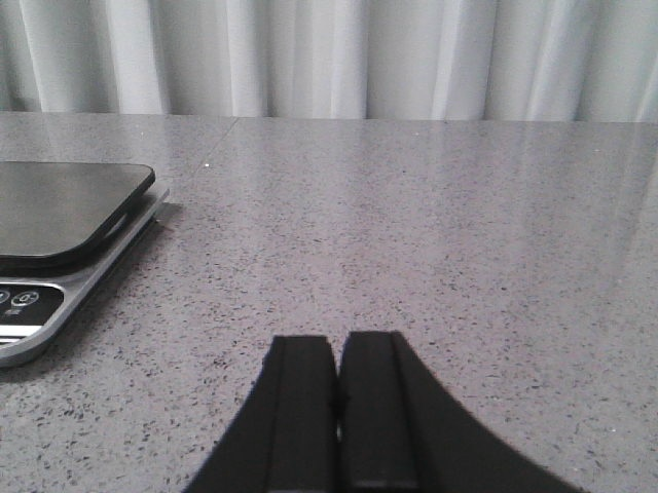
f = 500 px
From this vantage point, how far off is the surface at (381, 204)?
Roughly 420 millimeters.
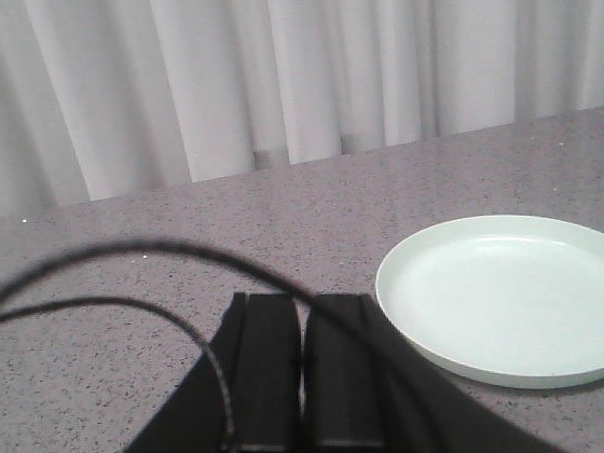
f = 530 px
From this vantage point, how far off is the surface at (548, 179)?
Roughly 546 millimeters.
